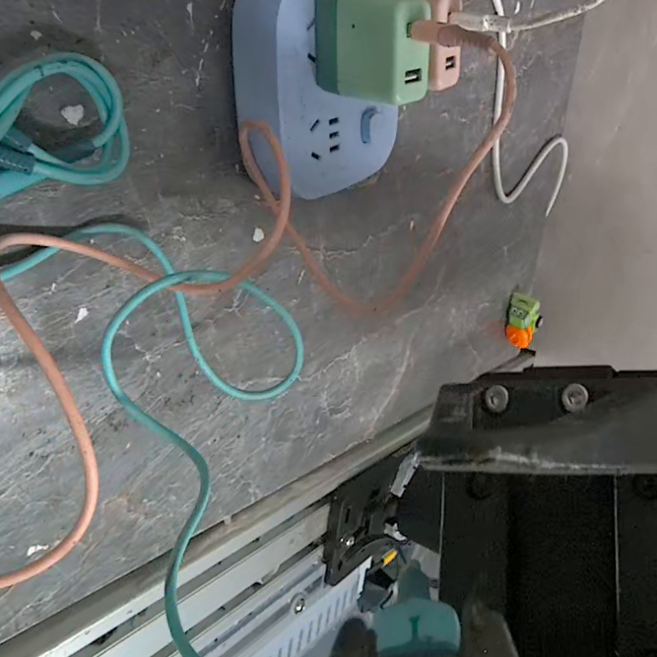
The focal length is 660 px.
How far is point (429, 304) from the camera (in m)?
0.533
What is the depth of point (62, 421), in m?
0.260
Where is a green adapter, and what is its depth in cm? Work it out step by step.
Position in the image: (367, 58)
Edge pixels: (315, 43), (430, 48)
Size in pixels = √((430 - 315)² + (48 - 43)²) = 115 px
Physical size ≈ 5.0 cm
Depth = focal length × physical size / size in pixels = 660 × 5.0 / 115 = 28.7 cm
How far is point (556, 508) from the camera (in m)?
0.181
